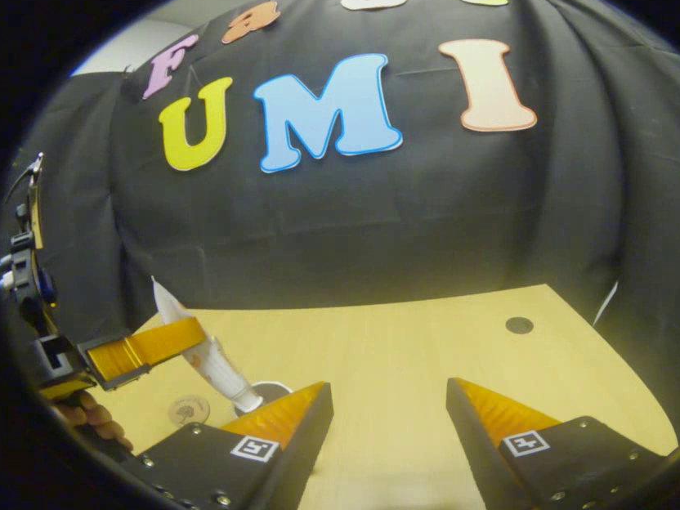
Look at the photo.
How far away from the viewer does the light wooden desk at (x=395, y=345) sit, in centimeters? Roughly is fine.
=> Approximately 44 cm
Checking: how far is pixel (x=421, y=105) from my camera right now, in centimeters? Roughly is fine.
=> Approximately 49 cm
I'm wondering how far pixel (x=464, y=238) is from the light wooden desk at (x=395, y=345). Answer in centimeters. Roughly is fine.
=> Approximately 32 cm
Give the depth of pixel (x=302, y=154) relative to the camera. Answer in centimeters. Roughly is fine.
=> Approximately 61 cm
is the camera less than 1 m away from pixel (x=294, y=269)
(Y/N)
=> Y
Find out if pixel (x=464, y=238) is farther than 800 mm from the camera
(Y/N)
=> N
